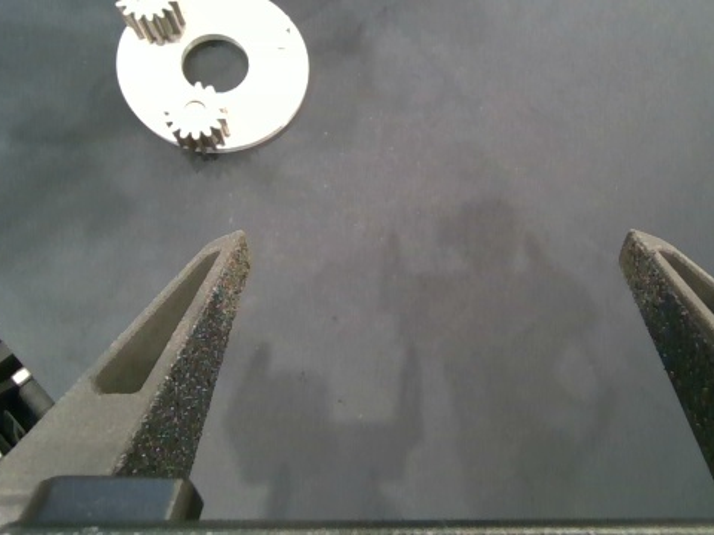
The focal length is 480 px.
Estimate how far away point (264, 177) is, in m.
0.360
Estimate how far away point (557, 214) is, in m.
0.391
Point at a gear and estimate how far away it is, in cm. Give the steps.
Position in the image: (197, 121)
Endpoints: (183, 104), (222, 143)
Size in the image = sqrt((222 - 183)^2 + (143 - 104)^2) = 55 px
Actual size: about 4.0 cm
Depth = focal length * actual size / size in the image = 480 * 4.0 / 55 = 34.9 cm
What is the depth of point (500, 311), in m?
0.368
